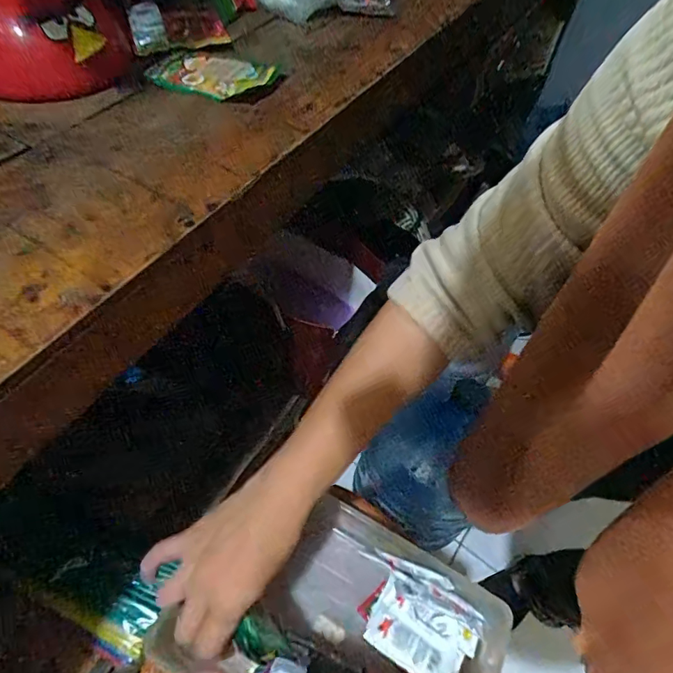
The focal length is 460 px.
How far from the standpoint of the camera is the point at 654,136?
208 millimetres

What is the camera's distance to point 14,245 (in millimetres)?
270

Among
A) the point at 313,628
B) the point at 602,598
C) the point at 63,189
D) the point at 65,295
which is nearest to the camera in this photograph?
the point at 65,295

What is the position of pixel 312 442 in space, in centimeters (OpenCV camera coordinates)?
(-1.8, 7.8, 34.6)

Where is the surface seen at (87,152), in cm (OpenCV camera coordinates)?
(-17.4, -12.8, 32.4)

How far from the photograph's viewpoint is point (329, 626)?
18.37 inches

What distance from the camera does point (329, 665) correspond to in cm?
43.4

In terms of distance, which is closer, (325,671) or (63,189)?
(63,189)

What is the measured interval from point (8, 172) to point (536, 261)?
0.347 metres

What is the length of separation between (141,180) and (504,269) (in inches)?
9.88

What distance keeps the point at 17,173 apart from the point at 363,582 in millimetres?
473

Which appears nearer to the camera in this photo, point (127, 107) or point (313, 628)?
point (127, 107)

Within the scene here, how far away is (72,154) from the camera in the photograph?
1.062 feet

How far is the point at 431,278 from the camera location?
13.82 inches

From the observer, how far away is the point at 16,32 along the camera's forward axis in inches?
14.03

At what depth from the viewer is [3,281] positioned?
254 millimetres

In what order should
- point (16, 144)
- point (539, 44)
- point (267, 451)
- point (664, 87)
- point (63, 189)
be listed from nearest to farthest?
1. point (664, 87)
2. point (63, 189)
3. point (16, 144)
4. point (267, 451)
5. point (539, 44)

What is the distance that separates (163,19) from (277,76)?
0.407 feet

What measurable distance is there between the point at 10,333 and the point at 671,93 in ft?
1.086

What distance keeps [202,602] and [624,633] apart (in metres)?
0.346

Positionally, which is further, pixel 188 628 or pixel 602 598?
pixel 602 598

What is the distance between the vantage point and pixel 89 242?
28.1cm

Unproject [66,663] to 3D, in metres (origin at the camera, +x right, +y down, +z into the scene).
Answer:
(-0.285, 0.345, 0.491)
